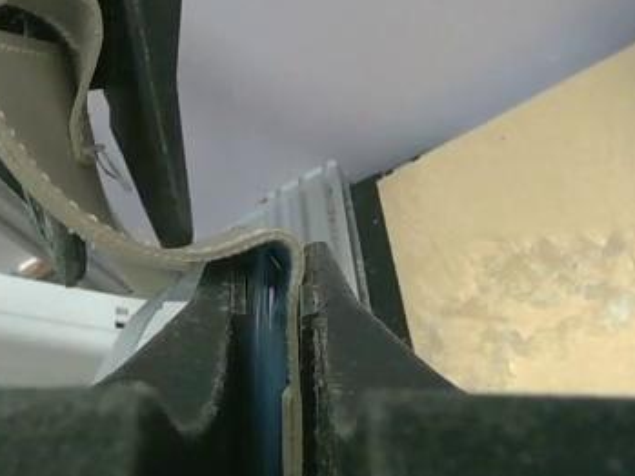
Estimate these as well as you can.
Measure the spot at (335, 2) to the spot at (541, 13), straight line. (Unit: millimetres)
182
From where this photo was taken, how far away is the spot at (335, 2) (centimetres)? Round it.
61
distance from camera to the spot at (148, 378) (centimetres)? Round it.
8
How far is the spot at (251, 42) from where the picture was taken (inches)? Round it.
25
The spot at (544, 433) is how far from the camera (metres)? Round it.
0.03
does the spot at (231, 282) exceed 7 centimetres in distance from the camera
yes
